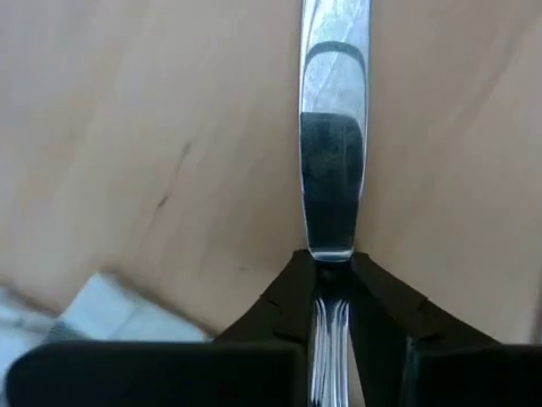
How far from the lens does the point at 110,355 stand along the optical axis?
0.114 feet

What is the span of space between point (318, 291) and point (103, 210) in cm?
6.1

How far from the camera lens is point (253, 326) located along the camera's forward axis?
2.48 inches

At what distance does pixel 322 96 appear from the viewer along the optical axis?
91mm

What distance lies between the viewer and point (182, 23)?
0.090 meters

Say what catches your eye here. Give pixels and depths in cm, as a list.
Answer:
- knife (330, 147): 9.3 cm

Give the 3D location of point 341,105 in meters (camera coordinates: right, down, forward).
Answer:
(0.018, -0.025, 0.092)

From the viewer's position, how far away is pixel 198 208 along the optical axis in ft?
0.318

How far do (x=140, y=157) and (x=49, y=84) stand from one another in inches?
1.09

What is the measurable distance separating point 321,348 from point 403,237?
38 mm

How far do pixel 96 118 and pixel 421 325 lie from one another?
87 millimetres

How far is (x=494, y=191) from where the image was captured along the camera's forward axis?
3.83 inches

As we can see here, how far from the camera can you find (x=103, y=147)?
0.310ft

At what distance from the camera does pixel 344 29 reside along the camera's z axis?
0.089m

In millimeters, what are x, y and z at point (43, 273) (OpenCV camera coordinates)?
(-61, 19, 99)
